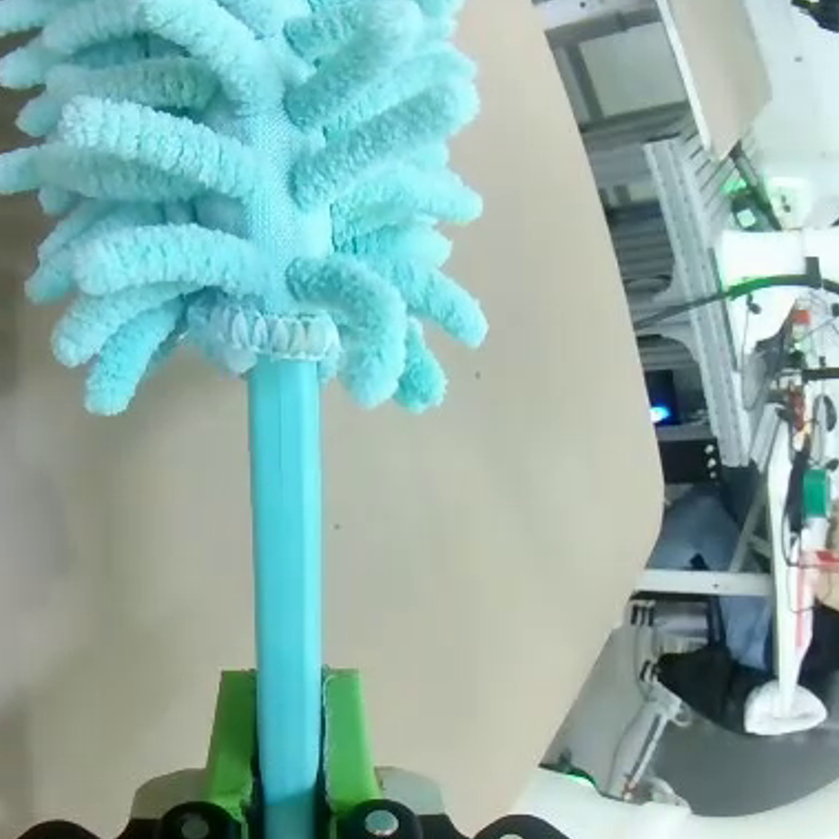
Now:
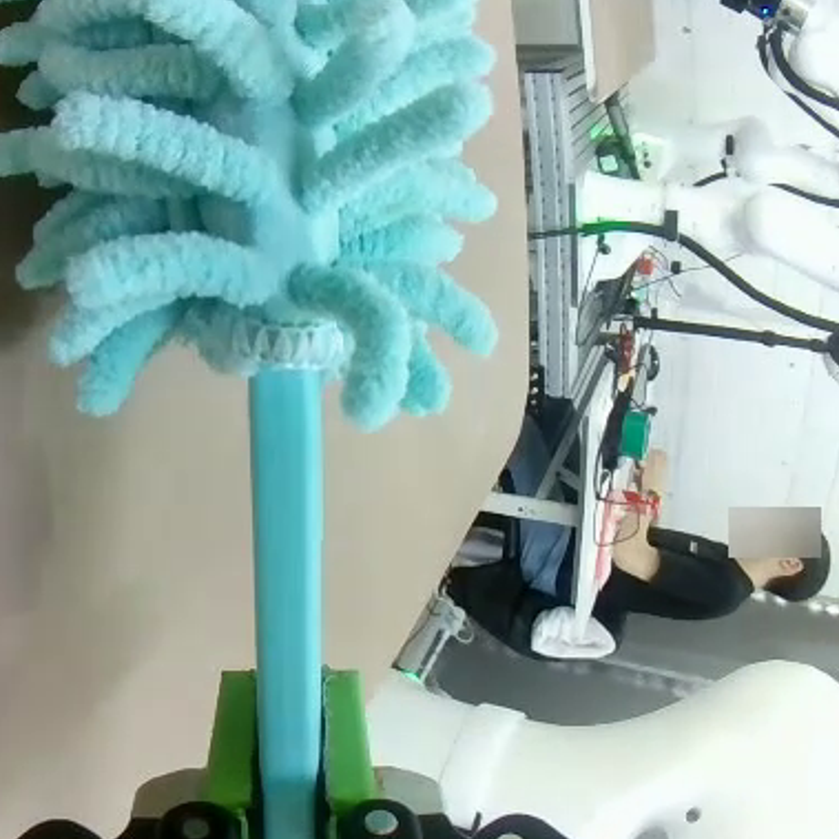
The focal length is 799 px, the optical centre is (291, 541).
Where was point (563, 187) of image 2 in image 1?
[703, 252]
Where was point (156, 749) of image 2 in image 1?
out of view
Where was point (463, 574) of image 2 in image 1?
[672, 661]
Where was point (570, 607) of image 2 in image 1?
[776, 681]
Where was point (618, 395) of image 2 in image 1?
[796, 454]
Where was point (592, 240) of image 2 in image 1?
[741, 301]
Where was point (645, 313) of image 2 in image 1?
[812, 364]
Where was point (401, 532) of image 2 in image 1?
[519, 649]
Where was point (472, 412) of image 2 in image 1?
[592, 519]
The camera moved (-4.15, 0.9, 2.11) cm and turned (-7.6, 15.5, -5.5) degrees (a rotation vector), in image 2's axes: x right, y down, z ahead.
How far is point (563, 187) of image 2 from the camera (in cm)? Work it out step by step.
Same point in image 1: (703, 252)
Lens distortion: too large to triangulate
Depth by eye ≈ 107.9 cm
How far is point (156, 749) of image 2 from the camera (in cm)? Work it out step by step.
Same point in image 1: out of view, so can't triangulate
Depth by eye ≈ 19.9 cm
